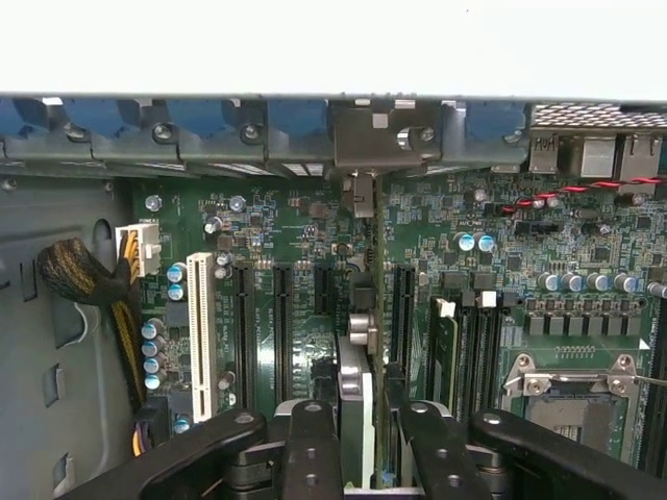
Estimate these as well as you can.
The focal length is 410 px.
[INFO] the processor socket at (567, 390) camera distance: 22.1 centimetres
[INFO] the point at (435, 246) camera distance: 21.0 centimetres
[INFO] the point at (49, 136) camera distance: 9.4 centimetres
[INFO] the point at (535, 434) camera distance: 9.5 centimetres
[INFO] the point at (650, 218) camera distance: 21.1 centimetres
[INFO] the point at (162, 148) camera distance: 9.5 centimetres
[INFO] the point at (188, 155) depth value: 9.7 centimetres
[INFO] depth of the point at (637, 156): 17.8 centimetres
